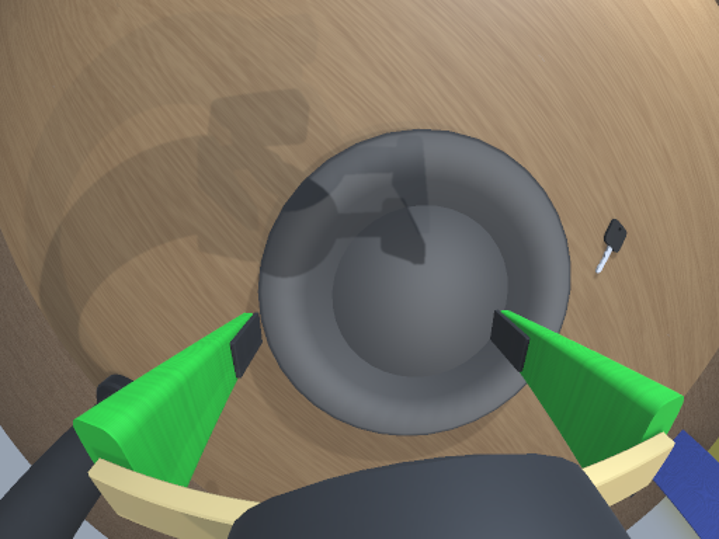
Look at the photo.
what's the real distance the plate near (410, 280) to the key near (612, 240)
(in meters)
around 0.195 m
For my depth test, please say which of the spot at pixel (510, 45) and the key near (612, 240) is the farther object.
the key near (612, 240)
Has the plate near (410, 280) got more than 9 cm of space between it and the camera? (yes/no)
yes
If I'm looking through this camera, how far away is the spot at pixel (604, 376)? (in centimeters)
around 6.1 cm
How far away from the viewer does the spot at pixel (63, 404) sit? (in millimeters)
around 1193 mm
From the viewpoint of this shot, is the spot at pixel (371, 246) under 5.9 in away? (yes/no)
no
